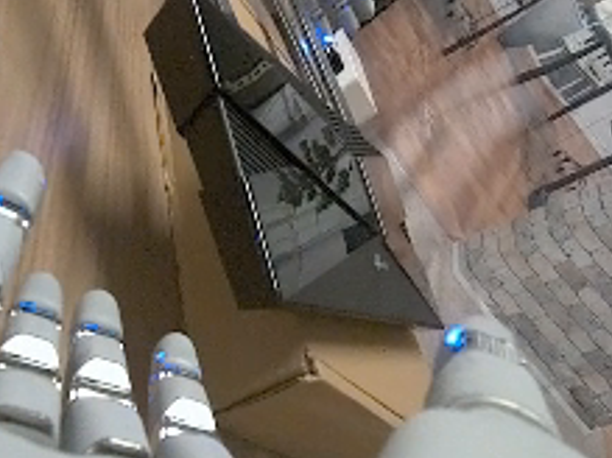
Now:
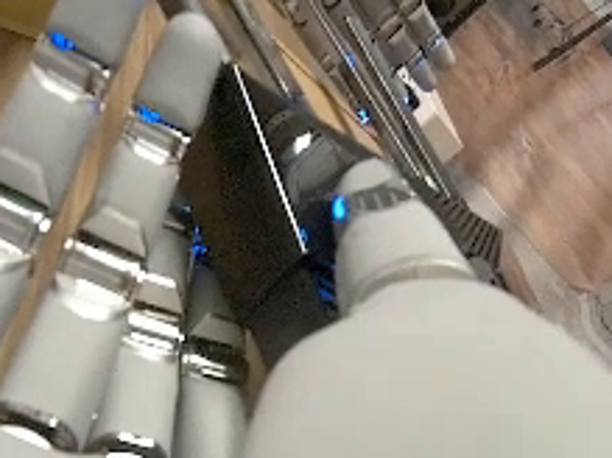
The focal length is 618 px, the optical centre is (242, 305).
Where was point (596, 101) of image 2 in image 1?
[487, 87]
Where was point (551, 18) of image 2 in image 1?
[463, 11]
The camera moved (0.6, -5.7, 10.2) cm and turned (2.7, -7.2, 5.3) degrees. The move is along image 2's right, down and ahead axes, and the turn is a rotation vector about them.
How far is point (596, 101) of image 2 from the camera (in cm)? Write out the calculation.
In image 1: (487, 87)
Lens distortion: small, but non-square pixels can throw off triangulation
Estimated depth ≈ 77.3 cm
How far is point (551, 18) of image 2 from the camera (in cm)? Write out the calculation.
In image 1: (463, 11)
Lens distortion: small, but non-square pixels can throw off triangulation
Estimated depth ≈ 89.5 cm
